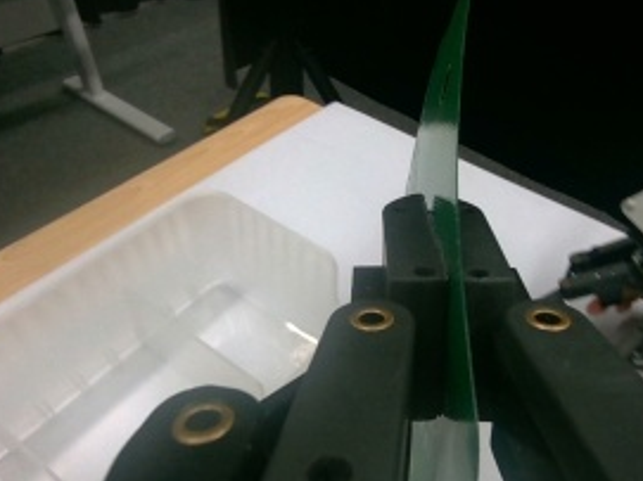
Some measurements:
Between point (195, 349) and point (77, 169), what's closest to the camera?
point (195, 349)
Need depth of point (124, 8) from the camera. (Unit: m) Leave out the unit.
2.25
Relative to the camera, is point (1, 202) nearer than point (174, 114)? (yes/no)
yes
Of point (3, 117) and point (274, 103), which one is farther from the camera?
point (3, 117)
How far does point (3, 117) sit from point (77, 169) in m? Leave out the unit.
0.38
